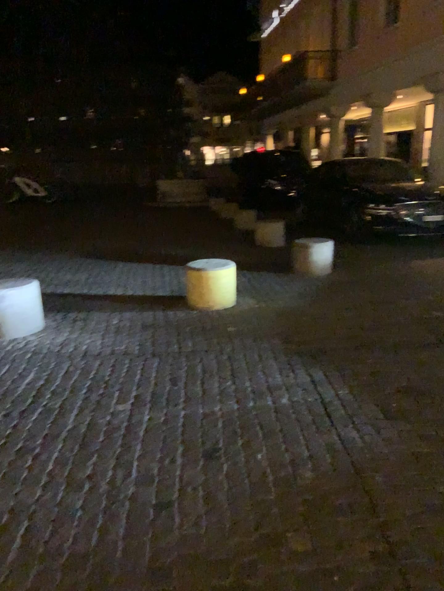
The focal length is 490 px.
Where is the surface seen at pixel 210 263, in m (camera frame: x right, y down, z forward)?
(-0.11, -0.26, 4.97)

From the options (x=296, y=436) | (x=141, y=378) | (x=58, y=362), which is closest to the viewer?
(x=296, y=436)

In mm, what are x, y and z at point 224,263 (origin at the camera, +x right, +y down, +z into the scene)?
(33, -262, 4980)

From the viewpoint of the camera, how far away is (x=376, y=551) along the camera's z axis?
71.5 inches

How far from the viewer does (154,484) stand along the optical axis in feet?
7.20

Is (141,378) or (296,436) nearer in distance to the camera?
(296,436)

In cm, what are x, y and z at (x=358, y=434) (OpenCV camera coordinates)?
(72, 76, 256)

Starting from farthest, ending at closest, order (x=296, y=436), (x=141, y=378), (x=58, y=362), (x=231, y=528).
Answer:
(x=58, y=362), (x=141, y=378), (x=296, y=436), (x=231, y=528)

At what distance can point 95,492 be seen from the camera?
2.15m

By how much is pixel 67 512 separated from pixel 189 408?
0.99m

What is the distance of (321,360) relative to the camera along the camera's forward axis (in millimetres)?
3568

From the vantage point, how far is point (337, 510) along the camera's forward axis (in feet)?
6.63

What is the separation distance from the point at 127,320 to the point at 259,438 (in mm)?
2296

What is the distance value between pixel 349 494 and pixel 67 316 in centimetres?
332

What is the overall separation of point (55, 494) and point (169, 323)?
7.86 feet

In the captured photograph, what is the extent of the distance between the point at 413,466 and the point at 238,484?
827mm

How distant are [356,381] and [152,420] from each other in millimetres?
1347

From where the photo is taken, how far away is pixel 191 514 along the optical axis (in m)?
2.01

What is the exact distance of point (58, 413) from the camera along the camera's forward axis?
2.84 meters

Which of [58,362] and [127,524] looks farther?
[58,362]

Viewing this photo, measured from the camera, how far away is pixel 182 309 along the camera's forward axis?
4820 mm

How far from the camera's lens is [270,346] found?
12.7ft
